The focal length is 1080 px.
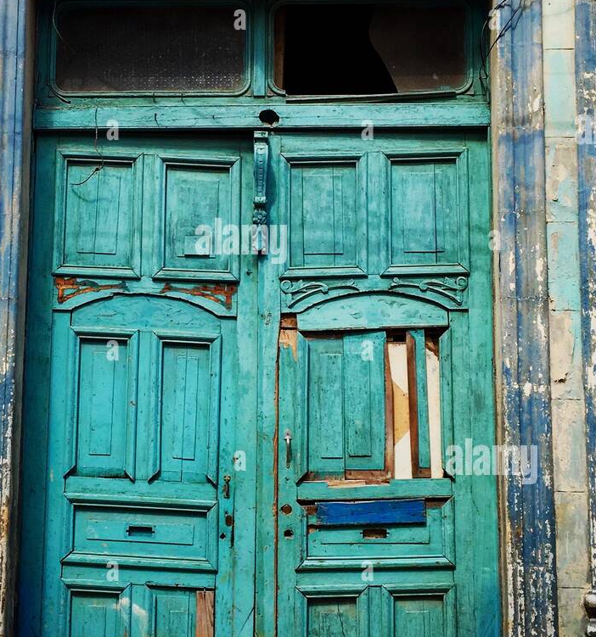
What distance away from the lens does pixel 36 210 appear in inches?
216

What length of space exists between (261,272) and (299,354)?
45 centimetres

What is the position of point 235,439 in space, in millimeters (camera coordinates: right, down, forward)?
(-314, 608, 5445)

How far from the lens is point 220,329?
5.47 m

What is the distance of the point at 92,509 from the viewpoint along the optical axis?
5.38m

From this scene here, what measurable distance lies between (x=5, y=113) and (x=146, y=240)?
3.08 ft

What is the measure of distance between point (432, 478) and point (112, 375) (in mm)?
1673

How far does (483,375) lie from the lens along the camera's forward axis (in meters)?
5.45

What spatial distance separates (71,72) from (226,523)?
97.1 inches

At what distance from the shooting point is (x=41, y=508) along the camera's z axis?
536 centimetres

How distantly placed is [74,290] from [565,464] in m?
2.55

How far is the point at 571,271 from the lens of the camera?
5251 millimetres

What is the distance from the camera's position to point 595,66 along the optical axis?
5.30 meters

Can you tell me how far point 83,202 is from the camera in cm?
551

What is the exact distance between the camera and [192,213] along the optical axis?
18.1 ft

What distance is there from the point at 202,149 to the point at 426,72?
123 cm

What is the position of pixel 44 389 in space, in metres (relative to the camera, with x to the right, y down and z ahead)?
(-1.28, 0.36, 5.41)

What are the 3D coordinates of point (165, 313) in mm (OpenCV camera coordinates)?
(-672, -26, 5447)
